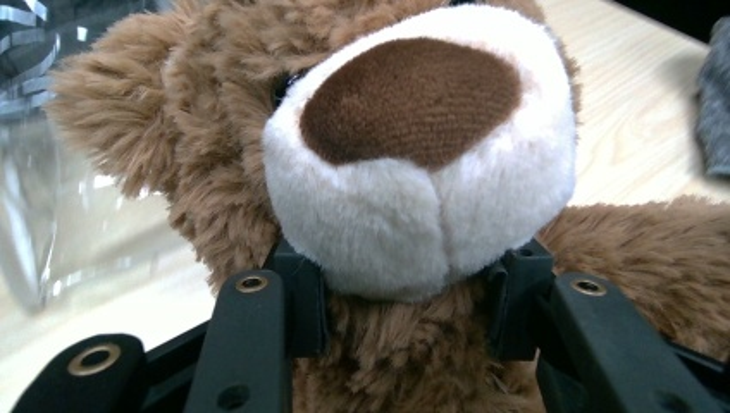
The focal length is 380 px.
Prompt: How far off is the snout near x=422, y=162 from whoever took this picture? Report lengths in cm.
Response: roughly 7.0 centimeters

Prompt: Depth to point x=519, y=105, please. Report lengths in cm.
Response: roughly 7.1 centimeters

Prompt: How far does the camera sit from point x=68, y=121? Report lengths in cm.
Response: roughly 10.0 centimeters

